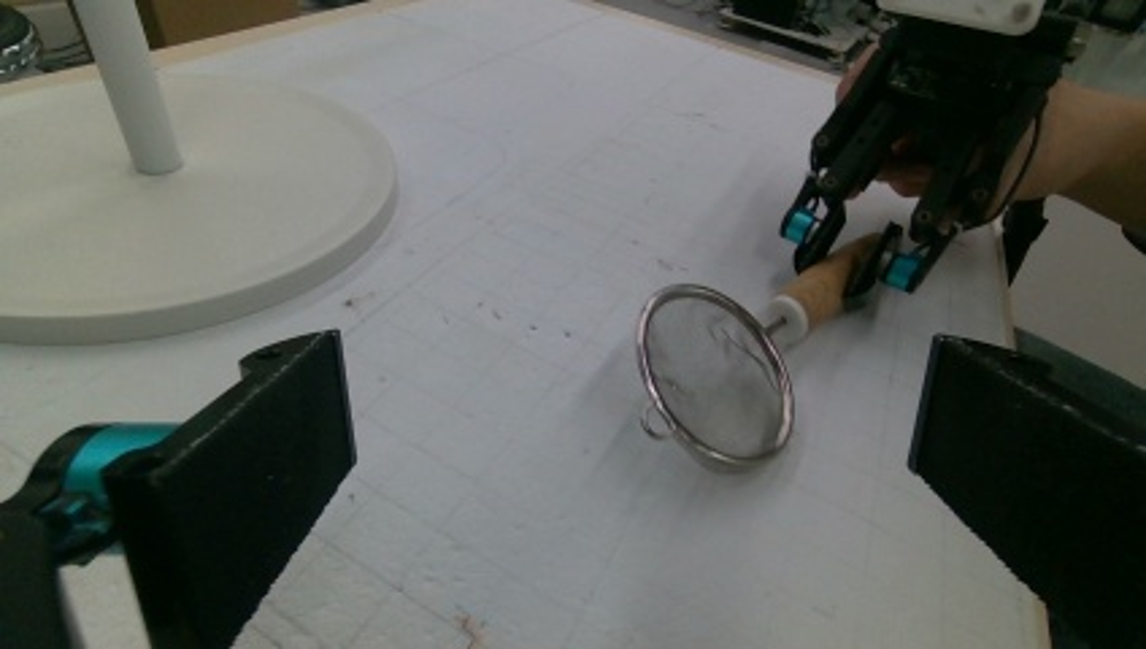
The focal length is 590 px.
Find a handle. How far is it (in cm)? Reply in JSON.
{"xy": [806, 304], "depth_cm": 24.9}
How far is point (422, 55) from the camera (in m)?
0.46
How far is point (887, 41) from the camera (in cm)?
28.1
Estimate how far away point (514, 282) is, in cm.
26.2
